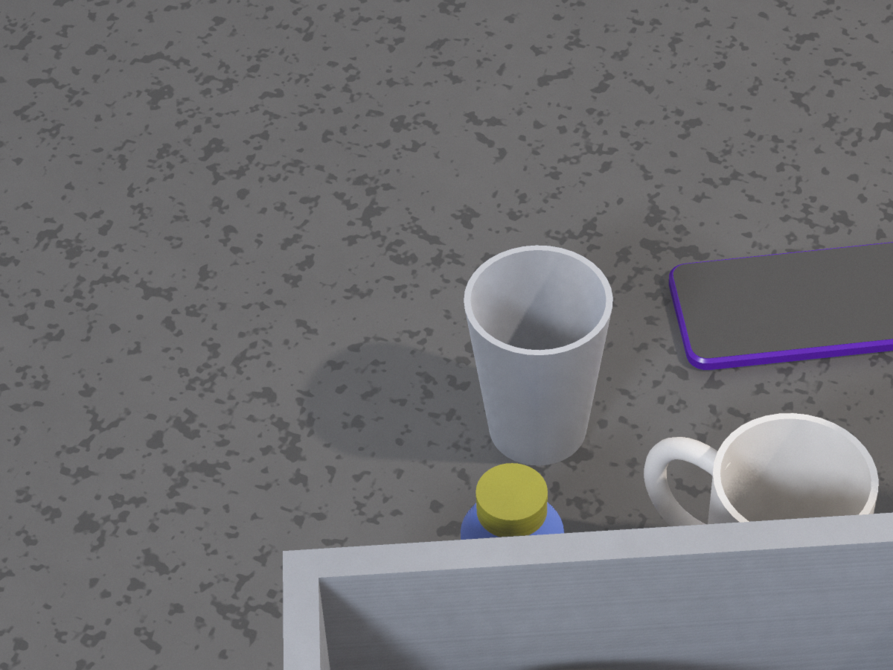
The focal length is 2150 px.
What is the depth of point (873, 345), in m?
1.065
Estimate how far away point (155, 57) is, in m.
1.234
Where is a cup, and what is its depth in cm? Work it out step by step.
Location: (538, 316)
Edge pixels: (527, 246), (569, 456)
Apparent span = sqrt((569 - 527)**2 + (456 - 246)**2) = 214 px
Physical span ~ 10.5 cm
Distance = focal length * physical span / apparent span = 2150 * 10.5 / 214 = 105.5 cm
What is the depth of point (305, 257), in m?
1.126
